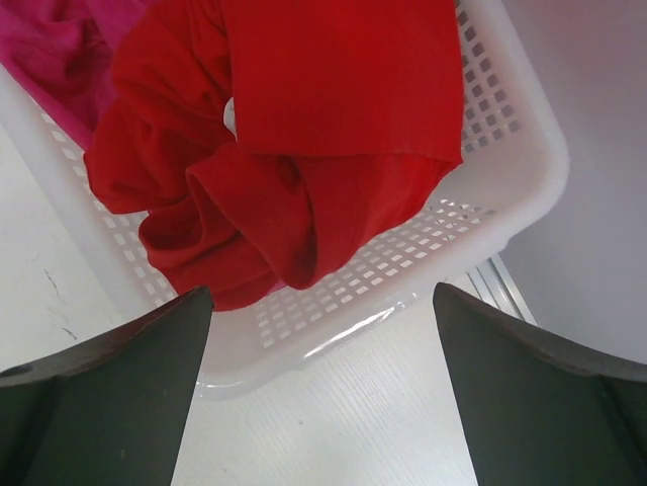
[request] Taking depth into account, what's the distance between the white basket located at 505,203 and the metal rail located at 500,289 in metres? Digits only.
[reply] 0.141
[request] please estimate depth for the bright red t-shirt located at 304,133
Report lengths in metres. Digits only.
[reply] 0.147
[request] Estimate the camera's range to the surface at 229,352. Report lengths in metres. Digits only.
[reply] 0.223
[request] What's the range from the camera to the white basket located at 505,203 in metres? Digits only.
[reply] 0.237
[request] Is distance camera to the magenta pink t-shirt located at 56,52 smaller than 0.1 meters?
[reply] no
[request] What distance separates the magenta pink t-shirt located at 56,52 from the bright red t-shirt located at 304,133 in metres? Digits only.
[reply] 0.153
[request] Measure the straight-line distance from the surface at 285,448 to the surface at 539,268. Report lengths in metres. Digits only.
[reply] 0.255
